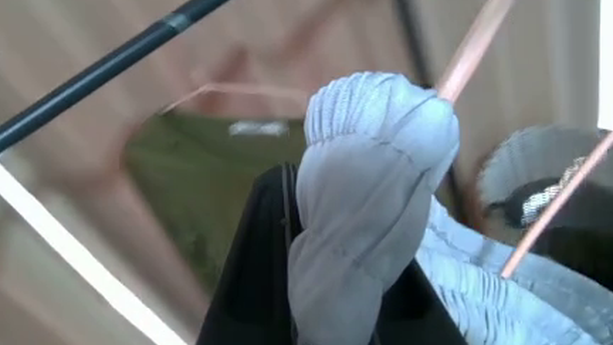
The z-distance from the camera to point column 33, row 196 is 58.3 centimetres.
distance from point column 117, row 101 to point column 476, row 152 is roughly 84.8 centimetres
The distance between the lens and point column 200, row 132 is 56.0 centimetres.
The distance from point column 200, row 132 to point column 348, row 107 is 49.6 centimetres.
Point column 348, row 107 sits 8.5 centimetres from the camera.
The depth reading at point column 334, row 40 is 82.5 centimetres.
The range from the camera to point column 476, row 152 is 114.9 centimetres.
